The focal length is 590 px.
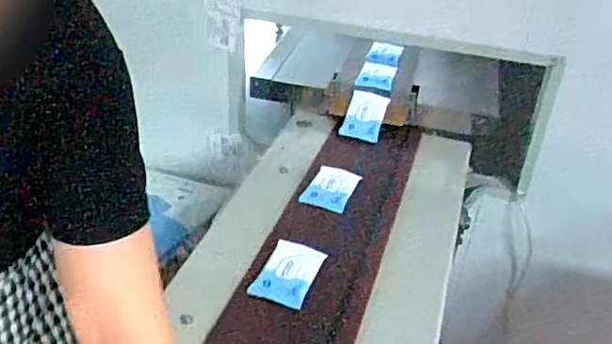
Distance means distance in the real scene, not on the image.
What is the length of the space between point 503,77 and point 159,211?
3.549ft

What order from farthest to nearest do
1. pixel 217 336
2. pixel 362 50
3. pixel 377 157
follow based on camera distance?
pixel 362 50 → pixel 377 157 → pixel 217 336

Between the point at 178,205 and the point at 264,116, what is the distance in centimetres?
45.7

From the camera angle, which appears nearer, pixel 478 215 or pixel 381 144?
pixel 381 144

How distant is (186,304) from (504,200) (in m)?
1.39

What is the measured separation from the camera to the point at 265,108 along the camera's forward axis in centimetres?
193.5

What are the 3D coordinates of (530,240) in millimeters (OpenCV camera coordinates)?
(766, 233, 2027)

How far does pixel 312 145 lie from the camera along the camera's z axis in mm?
1684

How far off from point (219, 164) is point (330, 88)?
0.43 m

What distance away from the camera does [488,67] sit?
5.989ft

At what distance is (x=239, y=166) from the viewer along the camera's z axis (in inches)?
75.72

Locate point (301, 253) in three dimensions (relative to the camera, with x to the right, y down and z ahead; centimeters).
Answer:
(-0.8, 15.1, 110.3)

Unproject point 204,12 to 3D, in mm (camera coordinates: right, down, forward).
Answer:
(-294, -464, 1727)

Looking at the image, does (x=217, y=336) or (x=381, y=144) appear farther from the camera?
(x=381, y=144)

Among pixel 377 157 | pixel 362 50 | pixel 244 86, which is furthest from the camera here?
pixel 362 50

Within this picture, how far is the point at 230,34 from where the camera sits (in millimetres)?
1716

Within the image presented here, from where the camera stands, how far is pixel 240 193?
1.36 meters

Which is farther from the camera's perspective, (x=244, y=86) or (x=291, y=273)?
(x=244, y=86)

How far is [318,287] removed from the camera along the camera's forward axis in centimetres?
105.5

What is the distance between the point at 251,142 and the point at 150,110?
335mm

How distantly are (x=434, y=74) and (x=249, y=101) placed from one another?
0.64 meters

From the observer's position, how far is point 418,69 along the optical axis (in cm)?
209.6

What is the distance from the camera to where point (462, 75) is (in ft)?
6.37
